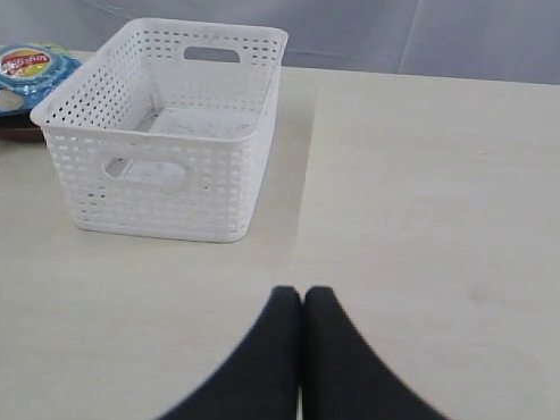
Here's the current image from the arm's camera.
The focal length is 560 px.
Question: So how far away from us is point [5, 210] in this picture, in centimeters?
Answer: Approx. 42.6cm.

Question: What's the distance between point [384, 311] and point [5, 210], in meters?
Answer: Approx. 0.288m.

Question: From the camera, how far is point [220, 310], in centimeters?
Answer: Approx. 35.1cm.

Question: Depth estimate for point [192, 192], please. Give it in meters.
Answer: Approx. 0.371m.

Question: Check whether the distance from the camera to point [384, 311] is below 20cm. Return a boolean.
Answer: False

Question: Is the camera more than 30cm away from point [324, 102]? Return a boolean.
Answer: True

